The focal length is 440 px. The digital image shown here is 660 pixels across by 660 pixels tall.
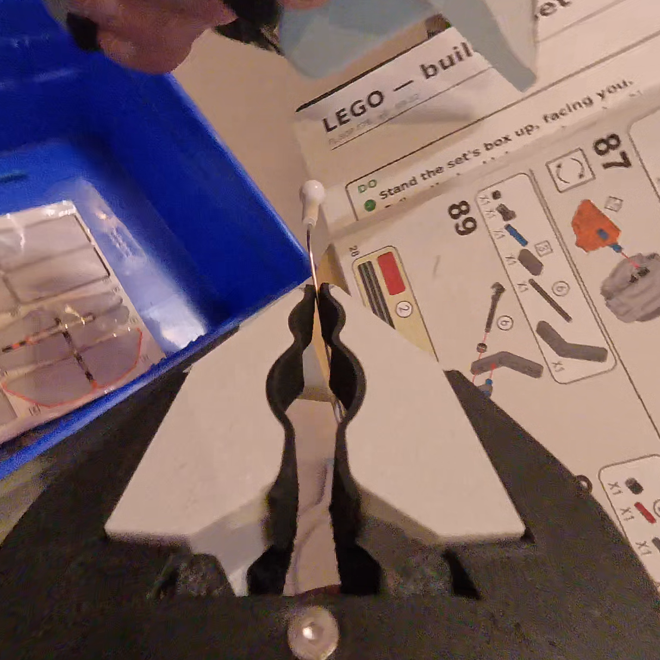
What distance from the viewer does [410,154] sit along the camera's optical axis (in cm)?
16.5

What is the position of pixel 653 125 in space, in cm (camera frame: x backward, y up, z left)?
(-14.3, 6.5, -10.3)

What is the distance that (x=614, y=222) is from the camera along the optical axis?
0.14 m

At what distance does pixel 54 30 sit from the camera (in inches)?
9.96

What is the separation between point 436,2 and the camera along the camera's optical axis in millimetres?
113

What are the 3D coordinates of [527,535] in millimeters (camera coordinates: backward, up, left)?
(-65, -30, -29)

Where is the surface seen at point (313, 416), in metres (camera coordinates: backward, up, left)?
(-0.328, -0.066, 0.012)

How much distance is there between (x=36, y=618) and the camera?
2.08 inches

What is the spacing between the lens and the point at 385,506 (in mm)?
68

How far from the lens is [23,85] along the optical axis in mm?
265

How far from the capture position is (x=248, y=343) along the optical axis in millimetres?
103

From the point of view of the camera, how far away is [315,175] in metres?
0.18
